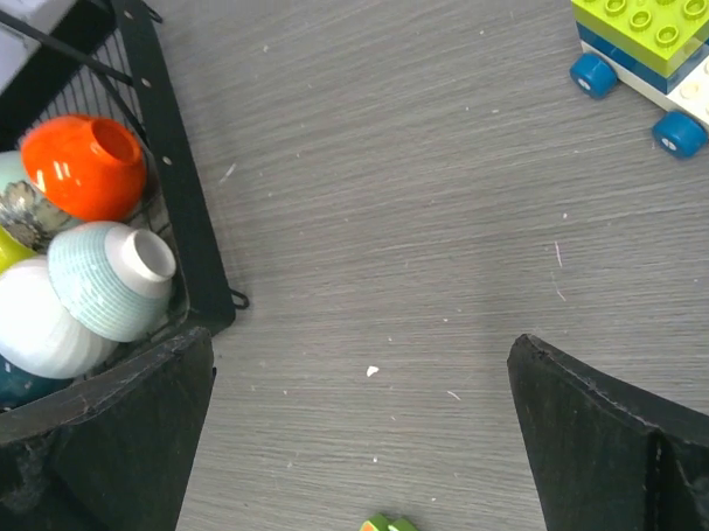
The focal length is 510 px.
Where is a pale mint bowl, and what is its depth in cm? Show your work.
Position in the image: (112, 263)
Opposite edges: (94, 331), (121, 224)
Size in the image = sqrt((121 - 94)**2 + (331 - 224)**2) = 110 px
Physical size ~ 9.3 cm
Distance = focal length * physical size / size in the image = 510 * 9.3 / 110 = 43.1 cm
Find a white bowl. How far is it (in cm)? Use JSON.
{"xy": [40, 339], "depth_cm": 41.5}
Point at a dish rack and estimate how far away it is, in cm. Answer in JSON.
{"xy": [57, 88], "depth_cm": 57.1}
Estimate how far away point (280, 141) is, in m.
0.449
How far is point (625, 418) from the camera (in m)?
0.084
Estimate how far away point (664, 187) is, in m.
0.292
